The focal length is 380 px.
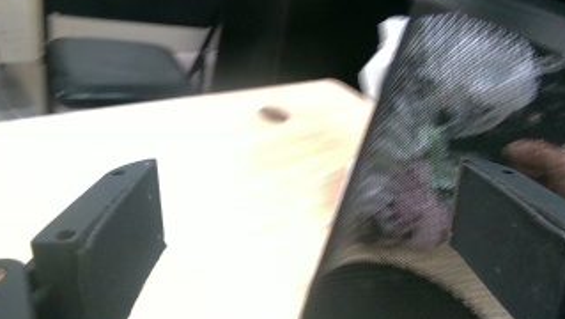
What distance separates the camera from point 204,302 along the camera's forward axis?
31.3cm

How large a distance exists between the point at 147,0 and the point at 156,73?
266 millimetres

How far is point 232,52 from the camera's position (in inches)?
65.22

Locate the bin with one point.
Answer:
(445,210)

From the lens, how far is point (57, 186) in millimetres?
371

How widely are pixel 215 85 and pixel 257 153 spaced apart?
128.4cm

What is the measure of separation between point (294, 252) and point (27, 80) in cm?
168.0

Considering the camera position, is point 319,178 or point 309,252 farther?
point 319,178

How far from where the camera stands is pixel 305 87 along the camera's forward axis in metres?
0.76

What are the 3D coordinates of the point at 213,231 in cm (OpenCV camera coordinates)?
(-6.9, 7.1, 37.9)

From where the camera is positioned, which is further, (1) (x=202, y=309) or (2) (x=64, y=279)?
(1) (x=202, y=309)

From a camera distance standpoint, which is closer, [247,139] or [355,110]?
[247,139]

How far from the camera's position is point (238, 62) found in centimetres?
169.3

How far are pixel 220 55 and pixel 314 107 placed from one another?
1071 mm

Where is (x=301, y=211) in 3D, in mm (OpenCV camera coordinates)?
(22, 60, 443)

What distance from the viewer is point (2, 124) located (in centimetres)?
42.3

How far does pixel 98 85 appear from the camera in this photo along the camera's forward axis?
3.301ft

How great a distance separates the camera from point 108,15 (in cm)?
91.8
